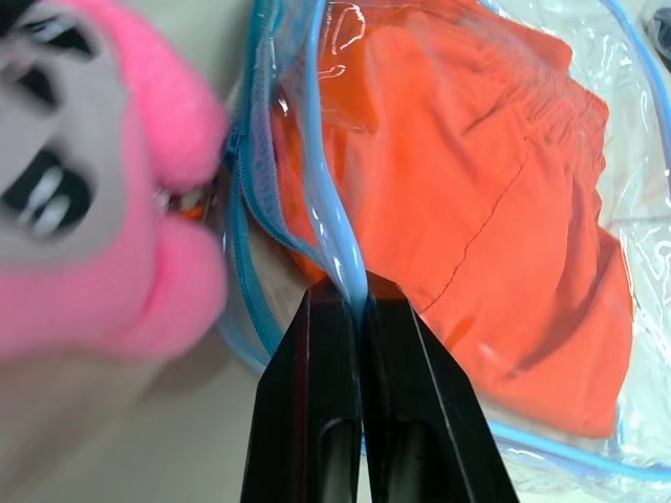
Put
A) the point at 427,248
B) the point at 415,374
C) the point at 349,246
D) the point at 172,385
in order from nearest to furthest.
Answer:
the point at 415,374 < the point at 349,246 < the point at 172,385 < the point at 427,248

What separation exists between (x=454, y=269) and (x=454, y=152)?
1.93 inches

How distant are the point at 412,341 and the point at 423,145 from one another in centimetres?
11.4

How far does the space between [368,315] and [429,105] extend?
4.91 inches

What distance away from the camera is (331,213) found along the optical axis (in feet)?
0.30

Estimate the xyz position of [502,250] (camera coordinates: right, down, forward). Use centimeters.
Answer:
(7.2, 0.0, 17.0)

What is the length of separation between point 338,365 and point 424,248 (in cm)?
9.5

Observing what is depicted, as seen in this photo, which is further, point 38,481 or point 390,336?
point 38,481

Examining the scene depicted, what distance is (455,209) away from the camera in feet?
0.53

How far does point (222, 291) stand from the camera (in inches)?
3.98

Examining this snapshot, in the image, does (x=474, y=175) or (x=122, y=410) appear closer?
(x=122, y=410)

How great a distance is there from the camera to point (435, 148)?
16.6 cm

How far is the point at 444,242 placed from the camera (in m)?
0.16

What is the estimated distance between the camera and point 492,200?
0.565 ft

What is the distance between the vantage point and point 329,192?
9.8 cm

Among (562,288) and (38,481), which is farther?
(562,288)

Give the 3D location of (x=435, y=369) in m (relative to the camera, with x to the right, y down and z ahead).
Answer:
(0.017, 0.019, 0.064)

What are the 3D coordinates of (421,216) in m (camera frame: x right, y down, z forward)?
(0.035, -0.013, 0.155)

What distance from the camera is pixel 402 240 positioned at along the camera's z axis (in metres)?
0.15

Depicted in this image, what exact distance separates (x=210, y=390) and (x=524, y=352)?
118mm

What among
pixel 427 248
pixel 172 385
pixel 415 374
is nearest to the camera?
pixel 415 374

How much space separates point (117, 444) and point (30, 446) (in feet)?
0.06

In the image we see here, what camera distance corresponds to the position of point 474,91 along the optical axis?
0.599 feet
